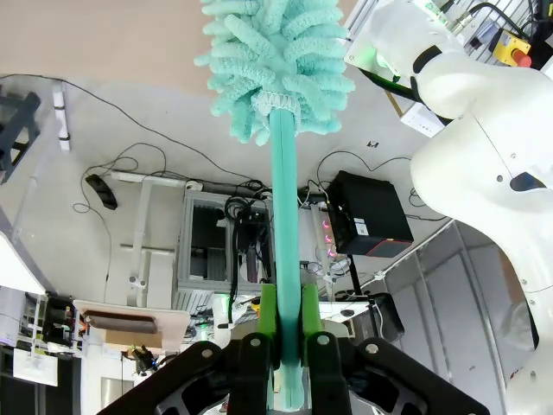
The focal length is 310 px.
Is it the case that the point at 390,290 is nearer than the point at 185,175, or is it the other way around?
the point at 185,175

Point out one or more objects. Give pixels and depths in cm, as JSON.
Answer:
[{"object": "duster handle", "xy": [285, 234], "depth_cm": 12.0}]

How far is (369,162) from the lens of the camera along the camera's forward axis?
1.962 m

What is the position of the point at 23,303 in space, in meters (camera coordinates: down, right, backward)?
(1.337, -3.802, -3.347)

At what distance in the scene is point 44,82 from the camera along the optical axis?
3.879ft

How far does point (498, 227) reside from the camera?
0.331 m

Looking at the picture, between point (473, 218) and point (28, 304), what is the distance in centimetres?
518.3

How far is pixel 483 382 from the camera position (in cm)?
216.9

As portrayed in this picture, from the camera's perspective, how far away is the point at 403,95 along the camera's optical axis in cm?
55.1

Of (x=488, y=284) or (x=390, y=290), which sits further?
(x=390, y=290)

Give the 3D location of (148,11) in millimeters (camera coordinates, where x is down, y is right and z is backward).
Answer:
(-279, -186, -344)

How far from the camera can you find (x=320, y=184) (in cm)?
208.9

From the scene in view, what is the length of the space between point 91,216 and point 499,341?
11.939 feet

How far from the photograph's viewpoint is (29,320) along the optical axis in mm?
3296

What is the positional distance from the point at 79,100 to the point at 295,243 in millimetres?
1719

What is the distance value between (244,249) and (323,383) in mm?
1945

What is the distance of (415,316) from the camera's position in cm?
312.7

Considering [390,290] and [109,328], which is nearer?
[109,328]
